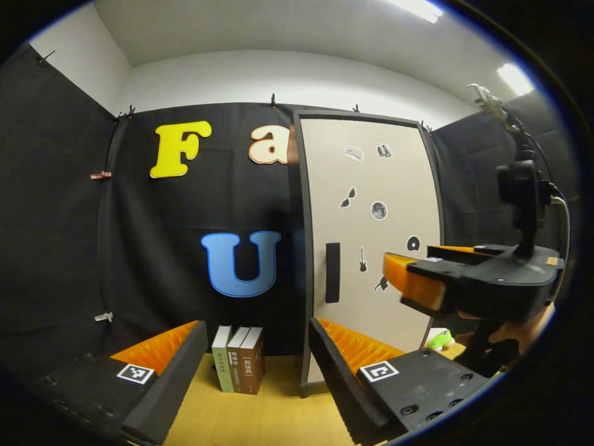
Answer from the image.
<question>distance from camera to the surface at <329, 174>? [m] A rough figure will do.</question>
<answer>~0.48 m.</answer>
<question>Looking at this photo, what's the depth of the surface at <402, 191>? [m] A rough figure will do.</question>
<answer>~0.49 m.</answer>
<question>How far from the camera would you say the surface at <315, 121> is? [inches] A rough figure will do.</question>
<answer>~19 in.</answer>
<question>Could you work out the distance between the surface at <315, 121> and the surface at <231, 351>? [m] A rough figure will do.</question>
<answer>~0.73 m.</answer>
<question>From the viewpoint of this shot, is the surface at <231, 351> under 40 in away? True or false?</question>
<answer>True.</answer>
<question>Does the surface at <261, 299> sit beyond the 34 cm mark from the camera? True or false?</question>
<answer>True.</answer>
